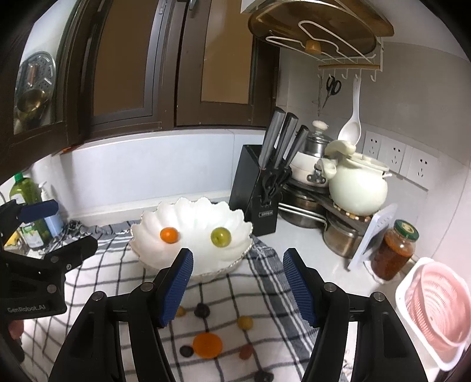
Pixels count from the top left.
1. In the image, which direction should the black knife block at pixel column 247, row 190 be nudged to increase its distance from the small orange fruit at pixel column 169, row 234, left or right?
right
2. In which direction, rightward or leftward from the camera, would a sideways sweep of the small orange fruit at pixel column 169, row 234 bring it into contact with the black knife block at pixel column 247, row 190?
rightward
